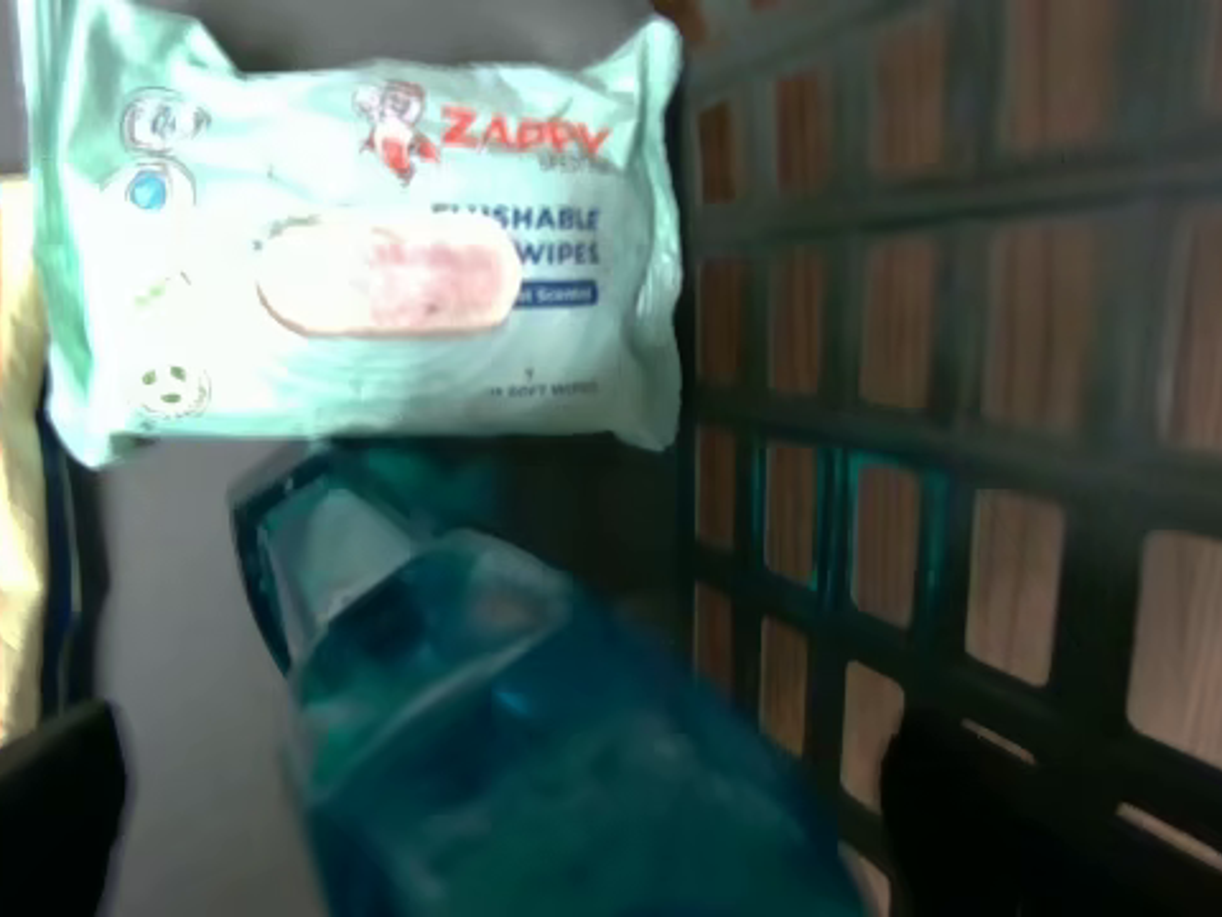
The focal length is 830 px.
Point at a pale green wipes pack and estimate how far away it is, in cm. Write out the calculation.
Pixel: (357, 250)
Opposite edges: (39, 232), (675, 225)
Size in pixels = sqrt((675 - 39)**2 + (232 - 225)**2) = 636 px
True size ~ 11.0 cm
Depth = focal length * true size / size in pixels = 830 * 11.0 / 636 = 14.4 cm
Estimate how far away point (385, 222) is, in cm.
13.7
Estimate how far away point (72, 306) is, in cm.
13.6
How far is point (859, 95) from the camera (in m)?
0.125
